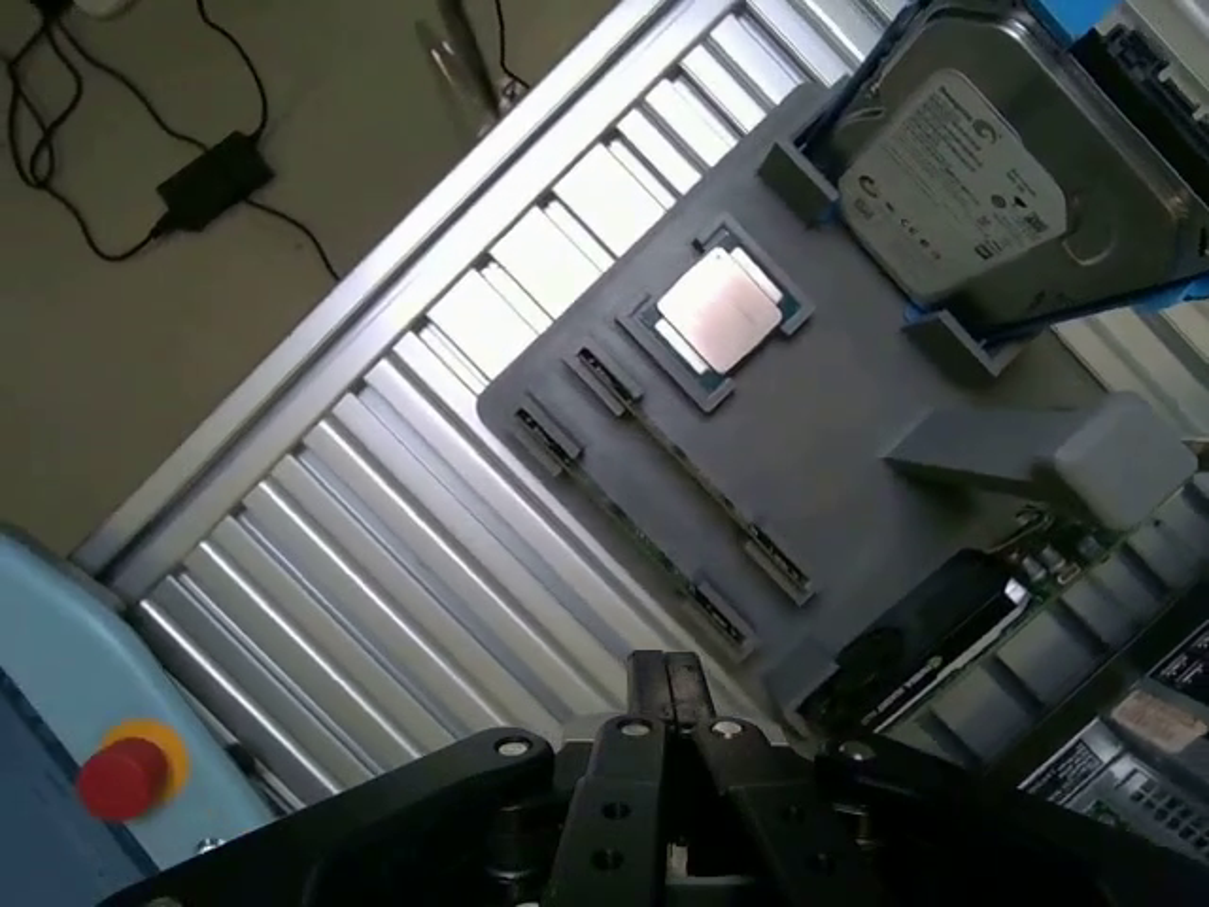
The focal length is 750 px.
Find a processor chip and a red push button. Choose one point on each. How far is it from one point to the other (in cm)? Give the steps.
Processor chip: at (716, 310), depth ≈ 31.2 cm
Red push button: at (121, 775), depth ≈ 28.4 cm
Gap in the image plane ≈ 29.8 cm
Depth gap = 31.2 - 28.4 = 2.8 cm
Distance = √(gap in the image plane² + depth gap²) = √(29.8² + 2.8²) = 29.9 cm
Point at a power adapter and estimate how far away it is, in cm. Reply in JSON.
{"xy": [210, 178], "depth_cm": 117.9}
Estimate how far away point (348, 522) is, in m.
0.342
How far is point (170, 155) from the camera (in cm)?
118.8
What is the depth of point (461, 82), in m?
1.162
